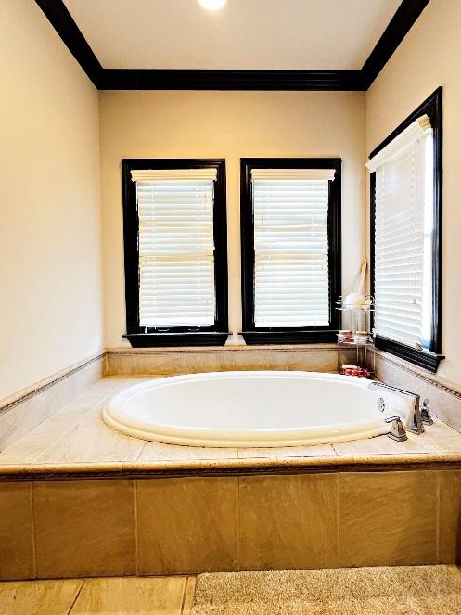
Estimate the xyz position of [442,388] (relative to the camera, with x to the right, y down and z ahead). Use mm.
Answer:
(994, 376, 1705)

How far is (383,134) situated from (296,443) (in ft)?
6.51

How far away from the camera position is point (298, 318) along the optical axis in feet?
8.81

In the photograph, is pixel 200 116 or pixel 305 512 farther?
pixel 200 116

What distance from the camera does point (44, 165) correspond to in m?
1.87

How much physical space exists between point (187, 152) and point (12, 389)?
1.85 meters

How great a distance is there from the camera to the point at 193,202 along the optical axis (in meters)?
2.61

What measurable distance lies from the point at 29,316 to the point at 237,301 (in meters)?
1.37

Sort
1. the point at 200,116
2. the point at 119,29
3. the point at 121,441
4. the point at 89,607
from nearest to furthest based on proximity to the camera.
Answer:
the point at 89,607
the point at 121,441
the point at 119,29
the point at 200,116

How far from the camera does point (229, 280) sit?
2.66 meters

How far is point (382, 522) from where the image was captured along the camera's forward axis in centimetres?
143

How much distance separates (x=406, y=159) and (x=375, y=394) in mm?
1340

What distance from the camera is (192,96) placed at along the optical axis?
99.8 inches

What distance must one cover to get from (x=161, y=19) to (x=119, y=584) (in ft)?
8.71

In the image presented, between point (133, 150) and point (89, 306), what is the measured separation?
1141 millimetres

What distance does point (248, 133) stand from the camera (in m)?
2.57

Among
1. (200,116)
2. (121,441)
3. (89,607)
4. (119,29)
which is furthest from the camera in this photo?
(200,116)

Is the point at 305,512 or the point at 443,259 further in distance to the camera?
the point at 443,259

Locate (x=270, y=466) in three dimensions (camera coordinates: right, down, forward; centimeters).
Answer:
(15, 60, 140)

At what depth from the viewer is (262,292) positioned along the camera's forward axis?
2.67 meters

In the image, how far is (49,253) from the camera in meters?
1.92

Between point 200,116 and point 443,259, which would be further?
point 200,116

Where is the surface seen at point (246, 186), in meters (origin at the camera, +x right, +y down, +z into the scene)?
(0.11, -0.86, 2.59)
